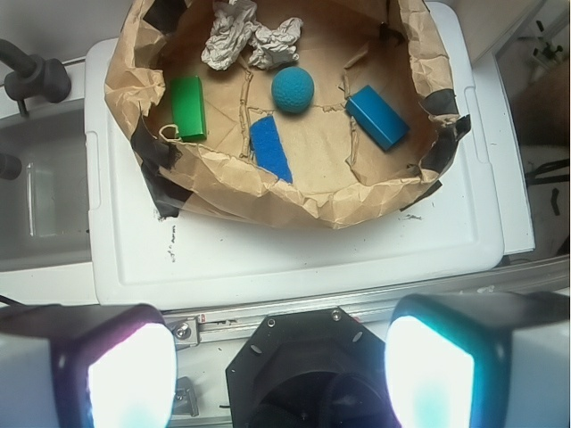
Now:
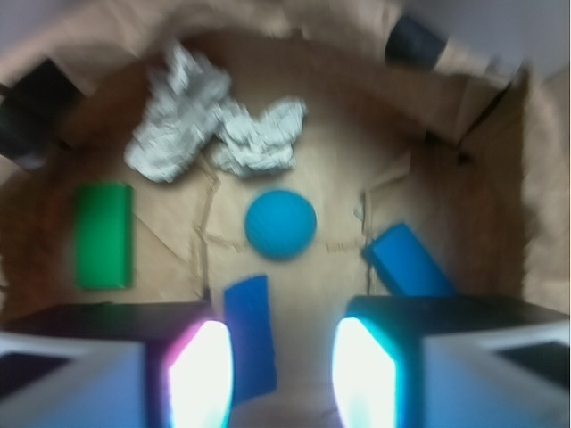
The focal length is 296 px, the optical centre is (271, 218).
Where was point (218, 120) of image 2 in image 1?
[250, 30]
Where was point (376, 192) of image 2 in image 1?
[350, 69]
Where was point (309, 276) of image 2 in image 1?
[312, 126]
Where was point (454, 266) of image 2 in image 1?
[405, 112]
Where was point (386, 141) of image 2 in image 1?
[356, 42]
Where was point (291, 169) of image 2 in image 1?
[296, 62]
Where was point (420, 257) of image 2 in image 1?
[380, 103]
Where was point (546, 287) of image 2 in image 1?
[421, 62]
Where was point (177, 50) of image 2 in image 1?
out of view
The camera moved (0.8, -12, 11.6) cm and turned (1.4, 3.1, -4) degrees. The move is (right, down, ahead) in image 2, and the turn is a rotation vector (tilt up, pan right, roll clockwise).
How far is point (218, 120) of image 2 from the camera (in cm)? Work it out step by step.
In image 1: (250, 30)
Lens distortion: too large to triangulate
Depth: about 16.8 cm
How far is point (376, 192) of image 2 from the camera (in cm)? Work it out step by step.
In image 1: (350, 69)
Lens distortion: small
With the camera's turn undone = (350, 69) rotated by (-1.4, -3.1, 4) degrees = (342, 85)
Parallax in y = 85 - 192 = -107 px
Pixels from centre = 85 - 218 = -133 px
Depth = (focal length * move down - pixels from centre * move ahead) / parallax = (296 * (-12) - (-133) * 11.6) / (-107) = (-3552 - (-1542.8)) / (-107) = -2009.2 / (-107) = 18.8 cm
